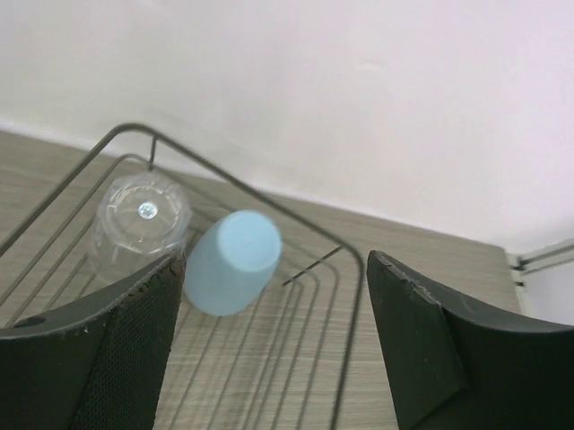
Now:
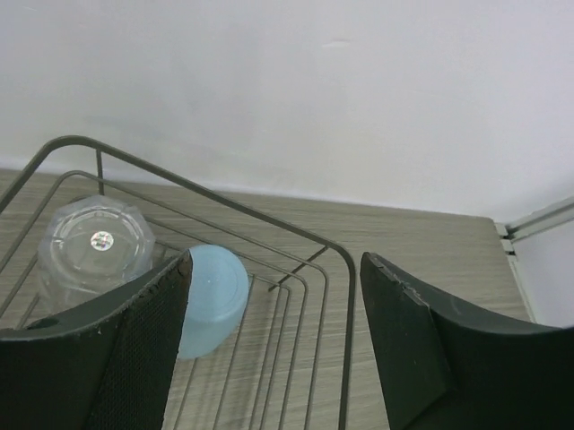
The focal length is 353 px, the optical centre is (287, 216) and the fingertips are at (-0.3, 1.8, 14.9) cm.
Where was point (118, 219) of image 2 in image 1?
[162, 194]
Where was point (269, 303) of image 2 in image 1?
[282, 294]
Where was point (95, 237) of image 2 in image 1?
[142, 207]
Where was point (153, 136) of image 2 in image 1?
[201, 131]
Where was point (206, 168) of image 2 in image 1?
[241, 165]
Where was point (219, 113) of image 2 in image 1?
[259, 117]
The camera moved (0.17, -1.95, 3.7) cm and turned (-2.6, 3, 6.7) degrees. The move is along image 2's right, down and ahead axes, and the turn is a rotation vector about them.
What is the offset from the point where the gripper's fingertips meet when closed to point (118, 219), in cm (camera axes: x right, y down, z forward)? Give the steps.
Same point in image 1: (162, 194)
Lens distortion: small
Without the rotation = (162, 194) rotated by (2.6, -3, -6.7) degrees = (138, 193)
Parallax in y = 193 − 219 = -26 px
Pixels from centre = 193 − 216 = -23 px
Depth = (focal length × move down − pixels from centre × move ahead) / parallax = (353 × (-1.95) − (-23) × 3.7) / (-26) = (-688.35 − (-85.1)) / (-26) = -603.25 / (-26) = 23.2 cm
Right of the camera = (x − centre x) × depth / focal length = (118 − 287) × 23.2 / 353 = -11.1 cm
Down from the camera = (y − centre y) × depth / focal length = (219 − 216) × 23.2 / 353 = 0.2 cm
Offset = (right, down, depth) − fingertips = (-11.1, 0.2, 23.2) − (-0.3, 1.8, 14.9) = (-10.8, -1.6, 8.3) cm
Is that point where the fingertips would close? no
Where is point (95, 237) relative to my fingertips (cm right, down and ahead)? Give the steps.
Same point in image 1: (142, 207)
Lens distortion: small
Without the rotation = (142, 207) rotated by (2.6, -3, -6.7) degrees = (119, 209)
Parallax in y = 209 − 237 = -28 px
Pixels from centre = 209 − 216 = -7 px
Depth = (focal length × move down − pixels from centre × move ahead) / parallax = (353 × (-1.95) − (-7) × 3.7) / (-28) = (-688.35 − (-25.9)) / (-28) = -662.45 / (-28) = 23.7 cm
Right of the camera ≈ -13.1 cm
Down from the camera ≈ 1.4 cm
Offset = (right, down, depth) − fingertips = (-13.1, 1.4, 23.7) − (-0.3, 1.8, 14.9) = (-12.8, -0.4, 8.8) cm
Is that point where the fingertips would close? no
